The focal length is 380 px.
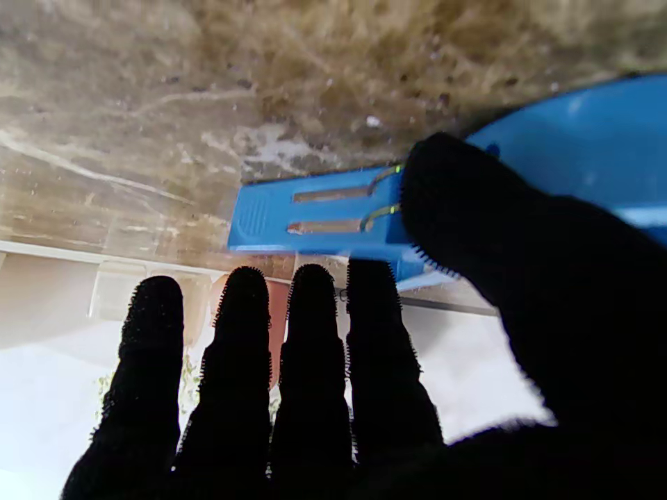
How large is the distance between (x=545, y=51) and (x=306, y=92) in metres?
0.048

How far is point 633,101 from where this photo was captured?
7.5 cm

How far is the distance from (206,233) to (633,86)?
21.8cm

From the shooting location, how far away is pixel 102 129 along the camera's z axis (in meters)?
0.116

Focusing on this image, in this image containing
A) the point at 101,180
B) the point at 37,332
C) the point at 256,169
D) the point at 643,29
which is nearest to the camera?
the point at 643,29

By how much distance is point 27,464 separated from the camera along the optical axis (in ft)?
1.429

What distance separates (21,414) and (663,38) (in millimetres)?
625

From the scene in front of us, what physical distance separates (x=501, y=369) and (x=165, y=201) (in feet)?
1.759

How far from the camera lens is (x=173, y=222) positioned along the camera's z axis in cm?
22.4

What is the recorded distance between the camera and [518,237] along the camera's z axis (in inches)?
2.53

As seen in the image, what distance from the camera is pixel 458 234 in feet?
0.245

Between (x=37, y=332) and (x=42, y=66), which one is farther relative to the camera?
(x=37, y=332)

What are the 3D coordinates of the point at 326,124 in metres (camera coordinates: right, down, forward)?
(-0.002, -0.033, 0.101)

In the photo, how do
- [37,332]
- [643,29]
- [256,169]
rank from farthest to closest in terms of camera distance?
[37,332] → [256,169] → [643,29]

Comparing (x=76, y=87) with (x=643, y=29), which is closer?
(x=643, y=29)

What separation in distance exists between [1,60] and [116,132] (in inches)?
1.34

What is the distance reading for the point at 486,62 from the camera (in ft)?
0.244

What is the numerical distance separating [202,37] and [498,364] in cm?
59.3

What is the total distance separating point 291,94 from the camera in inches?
3.53

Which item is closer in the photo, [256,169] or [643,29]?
[643,29]

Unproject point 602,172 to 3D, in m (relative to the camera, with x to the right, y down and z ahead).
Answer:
(0.051, -0.015, 0.075)

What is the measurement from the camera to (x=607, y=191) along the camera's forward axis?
73 mm

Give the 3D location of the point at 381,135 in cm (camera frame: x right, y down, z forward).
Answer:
(1.3, -3.1, 10.4)
